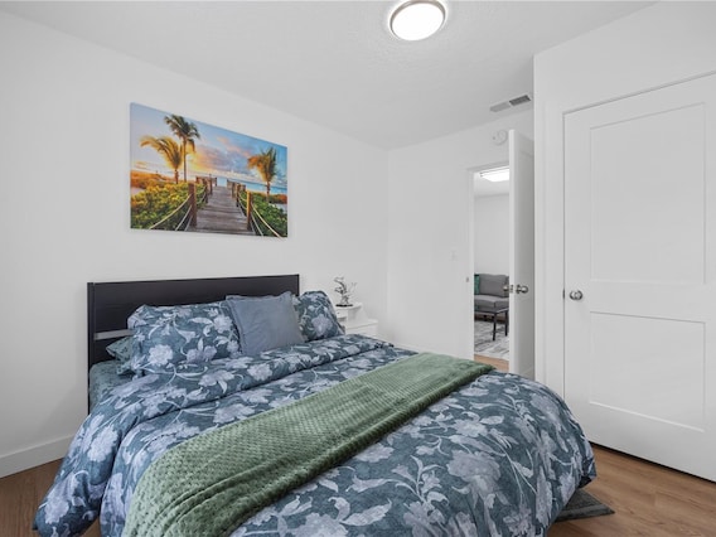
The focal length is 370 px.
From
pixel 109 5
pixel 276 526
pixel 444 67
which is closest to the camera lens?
pixel 276 526

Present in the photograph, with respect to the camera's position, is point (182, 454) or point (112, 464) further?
point (112, 464)

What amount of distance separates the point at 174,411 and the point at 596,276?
240 centimetres

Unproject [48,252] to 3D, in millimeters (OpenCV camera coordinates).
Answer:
(-1801, -92, 2140)

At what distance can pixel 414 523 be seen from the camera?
896 mm

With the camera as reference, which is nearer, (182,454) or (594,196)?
(182,454)

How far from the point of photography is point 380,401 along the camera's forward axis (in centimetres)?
148

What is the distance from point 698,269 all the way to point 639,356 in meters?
0.56

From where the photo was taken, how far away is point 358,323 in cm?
370

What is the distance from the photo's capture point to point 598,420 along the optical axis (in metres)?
2.28

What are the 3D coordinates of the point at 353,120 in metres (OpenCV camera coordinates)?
(-0.04, -1.43, 3.56)

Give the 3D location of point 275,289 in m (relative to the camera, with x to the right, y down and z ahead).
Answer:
(-0.72, 0.18, 3.20)

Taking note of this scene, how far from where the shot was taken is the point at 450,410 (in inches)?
57.5

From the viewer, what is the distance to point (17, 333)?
2.06 meters

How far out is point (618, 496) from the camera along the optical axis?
5.99ft

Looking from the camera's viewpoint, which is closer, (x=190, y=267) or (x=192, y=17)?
(x=192, y=17)

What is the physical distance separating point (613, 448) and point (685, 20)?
2415 mm

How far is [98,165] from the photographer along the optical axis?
2314 mm

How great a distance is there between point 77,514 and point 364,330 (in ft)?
8.58

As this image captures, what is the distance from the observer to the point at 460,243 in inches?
154

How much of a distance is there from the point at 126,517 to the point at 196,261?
6.36 ft

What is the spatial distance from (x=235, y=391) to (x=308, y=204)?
7.49 feet

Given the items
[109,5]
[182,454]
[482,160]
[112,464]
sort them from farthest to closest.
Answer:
[482,160], [109,5], [112,464], [182,454]
